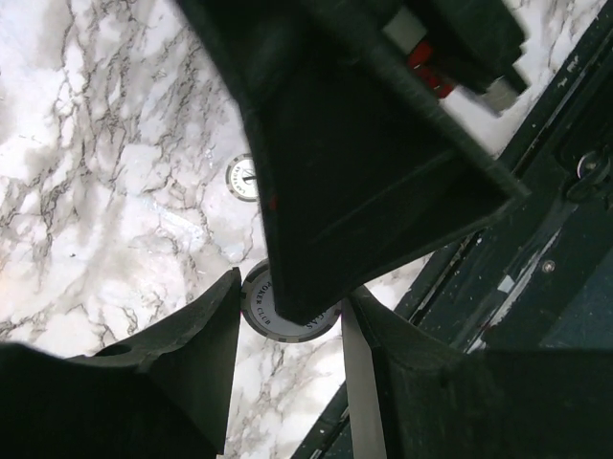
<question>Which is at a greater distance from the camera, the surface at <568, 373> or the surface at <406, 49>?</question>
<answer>the surface at <406, 49></answer>
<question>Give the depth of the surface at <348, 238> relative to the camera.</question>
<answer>10.1 centimeters</answer>
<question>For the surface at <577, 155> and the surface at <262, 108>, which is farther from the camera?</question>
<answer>the surface at <577, 155></answer>
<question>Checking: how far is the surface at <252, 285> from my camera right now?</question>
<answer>13.8 centimeters</answer>
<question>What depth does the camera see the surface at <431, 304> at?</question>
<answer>35.9 centimeters</answer>
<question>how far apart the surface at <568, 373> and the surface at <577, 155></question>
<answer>37.8 centimeters</answer>
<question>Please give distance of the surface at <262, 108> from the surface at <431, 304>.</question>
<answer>32.8 centimeters</answer>
